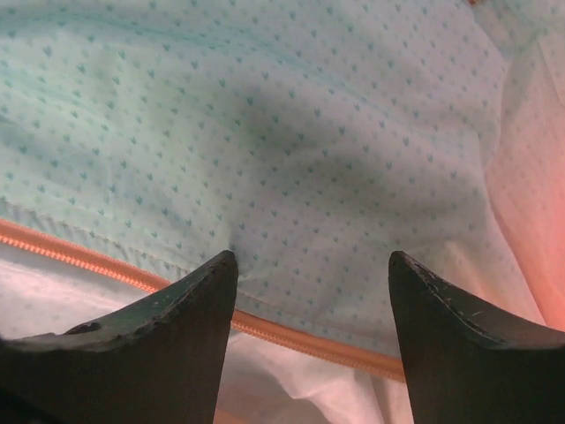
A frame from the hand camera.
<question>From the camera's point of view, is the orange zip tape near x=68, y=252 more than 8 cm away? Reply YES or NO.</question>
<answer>YES.</answer>
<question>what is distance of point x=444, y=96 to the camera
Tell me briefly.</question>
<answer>It's 14.7 cm away.</answer>
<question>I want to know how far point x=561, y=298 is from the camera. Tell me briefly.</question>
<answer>Depth: 19.0 cm.</answer>
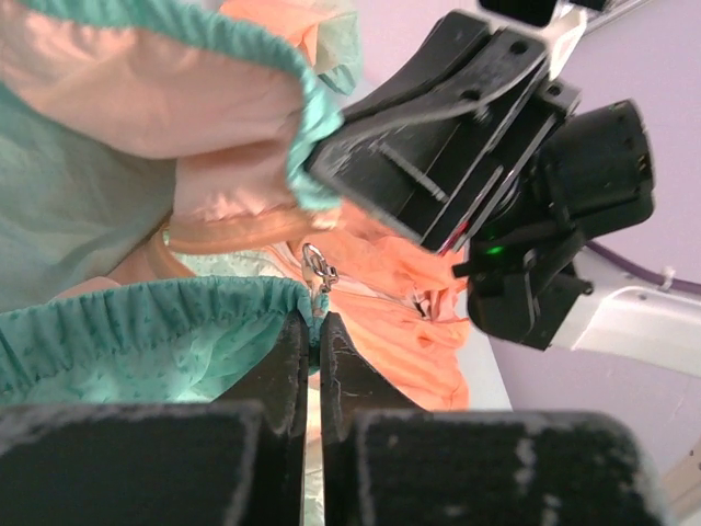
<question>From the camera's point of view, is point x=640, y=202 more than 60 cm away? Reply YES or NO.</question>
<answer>NO.</answer>
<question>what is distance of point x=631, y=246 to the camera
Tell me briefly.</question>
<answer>It's 82.5 cm away.</answer>
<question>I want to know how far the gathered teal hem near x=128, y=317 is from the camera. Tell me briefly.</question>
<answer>Depth: 16.0 cm.</answer>
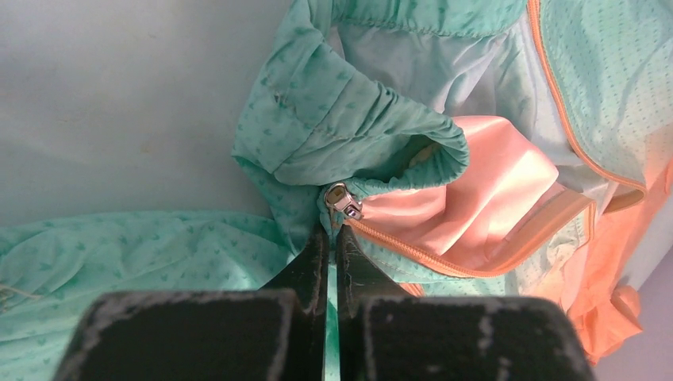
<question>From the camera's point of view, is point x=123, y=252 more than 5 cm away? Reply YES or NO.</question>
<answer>YES.</answer>
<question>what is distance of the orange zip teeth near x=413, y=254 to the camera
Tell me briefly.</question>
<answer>It's 16.5 cm away.</answer>
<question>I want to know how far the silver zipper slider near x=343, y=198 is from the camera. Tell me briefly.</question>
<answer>Depth: 14.0 cm.</answer>
